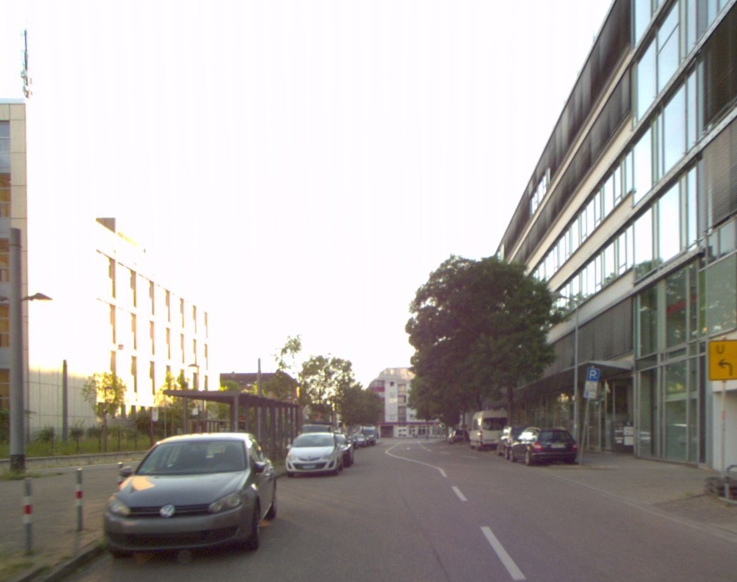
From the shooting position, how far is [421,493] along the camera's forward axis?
12938 mm

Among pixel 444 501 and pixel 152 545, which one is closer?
pixel 152 545

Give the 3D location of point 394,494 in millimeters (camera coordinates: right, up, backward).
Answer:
(621, -4863, -13197)

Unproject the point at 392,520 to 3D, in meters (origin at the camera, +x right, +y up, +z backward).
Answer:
(0.41, -3.93, -9.34)

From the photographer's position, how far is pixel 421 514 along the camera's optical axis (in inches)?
384

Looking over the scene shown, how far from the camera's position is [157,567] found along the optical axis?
6.09 meters

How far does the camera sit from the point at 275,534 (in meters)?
8.40

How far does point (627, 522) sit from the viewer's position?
27.2ft

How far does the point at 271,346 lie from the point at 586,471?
19.5m

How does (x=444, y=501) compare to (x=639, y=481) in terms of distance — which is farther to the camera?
(x=639, y=481)

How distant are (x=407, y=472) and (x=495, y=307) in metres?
12.5

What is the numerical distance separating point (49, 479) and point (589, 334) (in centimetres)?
2436

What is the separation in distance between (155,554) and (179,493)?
0.85 meters

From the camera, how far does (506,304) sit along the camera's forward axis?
1132 inches

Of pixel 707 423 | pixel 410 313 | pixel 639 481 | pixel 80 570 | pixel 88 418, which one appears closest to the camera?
pixel 80 570

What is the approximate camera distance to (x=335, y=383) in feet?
141

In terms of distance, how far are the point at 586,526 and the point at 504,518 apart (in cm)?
143

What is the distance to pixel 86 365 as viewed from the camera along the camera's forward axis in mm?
49077

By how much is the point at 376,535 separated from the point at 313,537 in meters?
0.94

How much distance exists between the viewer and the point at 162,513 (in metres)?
6.12

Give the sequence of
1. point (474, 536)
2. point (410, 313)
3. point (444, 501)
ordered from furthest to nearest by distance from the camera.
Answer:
point (410, 313) → point (444, 501) → point (474, 536)

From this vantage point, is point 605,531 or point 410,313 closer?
point 605,531

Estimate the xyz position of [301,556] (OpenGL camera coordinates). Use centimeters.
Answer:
(-88, -338, -690)
